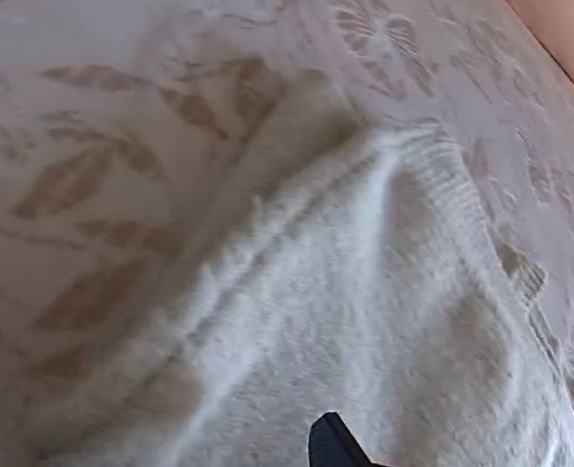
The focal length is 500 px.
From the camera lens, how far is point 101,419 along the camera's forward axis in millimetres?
103

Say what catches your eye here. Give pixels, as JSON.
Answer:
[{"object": "peach duvet", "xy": [554, 6]}]

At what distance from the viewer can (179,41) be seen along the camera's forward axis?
214mm

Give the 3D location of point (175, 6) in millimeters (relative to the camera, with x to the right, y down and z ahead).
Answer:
(-48, -114, 224)

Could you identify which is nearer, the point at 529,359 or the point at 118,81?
the point at 118,81

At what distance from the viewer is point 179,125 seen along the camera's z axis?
19.3cm

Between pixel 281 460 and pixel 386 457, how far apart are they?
49mm

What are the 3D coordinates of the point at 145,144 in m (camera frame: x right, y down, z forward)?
(-0.052, -0.034, 0.179)

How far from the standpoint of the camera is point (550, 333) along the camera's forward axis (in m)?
0.341

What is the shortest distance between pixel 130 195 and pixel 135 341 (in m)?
0.073

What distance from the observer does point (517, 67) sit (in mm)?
611

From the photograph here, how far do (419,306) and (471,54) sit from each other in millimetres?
392

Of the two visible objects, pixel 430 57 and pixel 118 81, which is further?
pixel 430 57

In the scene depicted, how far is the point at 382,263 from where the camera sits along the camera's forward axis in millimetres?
194

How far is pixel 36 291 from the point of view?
0.446 feet

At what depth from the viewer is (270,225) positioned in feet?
0.495

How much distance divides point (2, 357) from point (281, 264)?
8.9 cm

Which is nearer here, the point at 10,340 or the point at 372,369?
the point at 10,340
